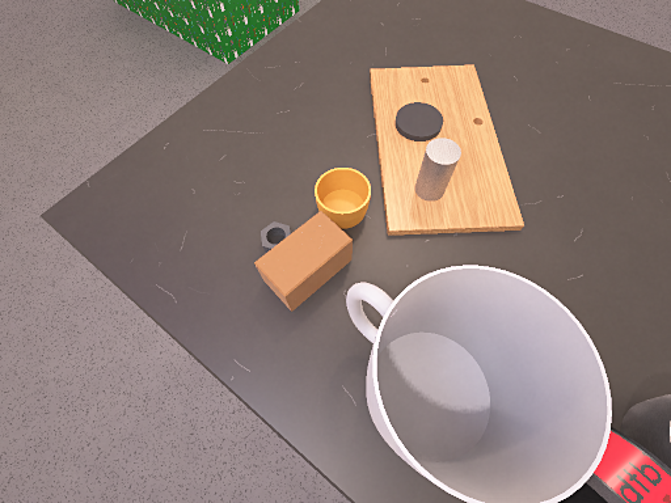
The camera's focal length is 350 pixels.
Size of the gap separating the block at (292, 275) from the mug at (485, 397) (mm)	40 millimetres
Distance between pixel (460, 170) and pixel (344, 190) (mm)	114 millimetres
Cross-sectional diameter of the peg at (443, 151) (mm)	28 millimetres
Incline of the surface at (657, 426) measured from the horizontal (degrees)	88°
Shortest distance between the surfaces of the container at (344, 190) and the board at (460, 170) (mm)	16 millimetres
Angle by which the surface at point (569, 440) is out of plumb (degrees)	1°
